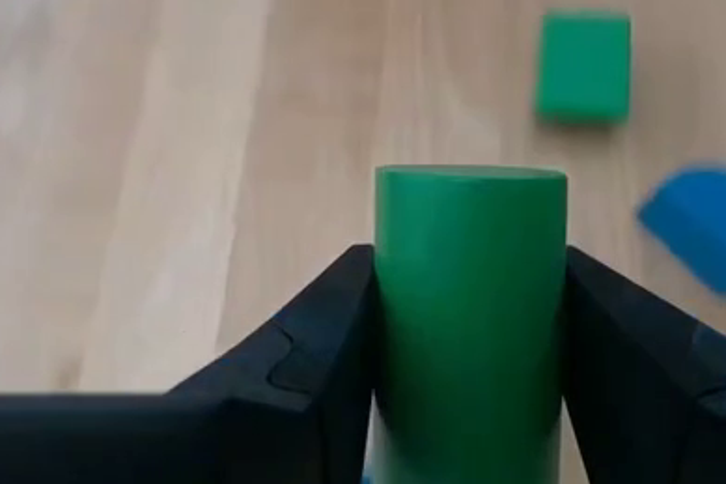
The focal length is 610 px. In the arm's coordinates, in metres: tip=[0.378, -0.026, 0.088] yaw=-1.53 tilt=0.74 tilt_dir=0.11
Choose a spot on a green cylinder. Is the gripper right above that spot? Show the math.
Green cylinder: at (469, 219)
Where the gripper would land: (462, 283)
Error right in the image ~ 0.000 m
Error up in the image ~ 0.001 m
Image right, in the arm's axes = (cos(yaw), sin(yaw)) = (cos(-1.53), sin(-1.53)) = (0.041, -0.999)
Image up, in the arm's axes = (-sin(yaw), cos(yaw)) = (0.999, 0.041)
Move = error right * image right + error up * image up = 0.000 * (0.041, -0.999) + 0.001 * (0.999, 0.041) = (0.001, 0.000) m
Target = tip + move = (0.378, -0.026) + (0.001, 0.000) = (0.379, -0.026) m
Length of the move = sqrt(0.001**2 + 0.000**2) = 0.001 m
Lined up (within 0.02 m)? 0.001 < 0.02, so yes
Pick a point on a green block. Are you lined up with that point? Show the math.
Green block: at (585, 38)
Where the gripper would land: (462, 283)
Error right in the image ~ 0.046 m
Error up in the image ~ 0.097 m
Image right, in the arm's axes = (cos(yaw), sin(yaw)) = (cos(-1.53), sin(-1.53)) = (0.041, -0.999)
Image up, in the arm's axes = (-sin(yaw), cos(yaw)) = (0.999, 0.041)
Move = error right * image right + error up * image up = 0.046 * (0.041, -0.999) + 0.097 * (0.999, 0.041) = (0.099, -0.042) m
Target = tip + move = (0.378, -0.026) + (0.099, -0.042) = (0.477, -0.068) m
Length of the move = sqrt(0.099**2 + (-0.042)**2) = 0.108 m
Lined up (within 0.02 m)? 0.108 >= 0.02, so no
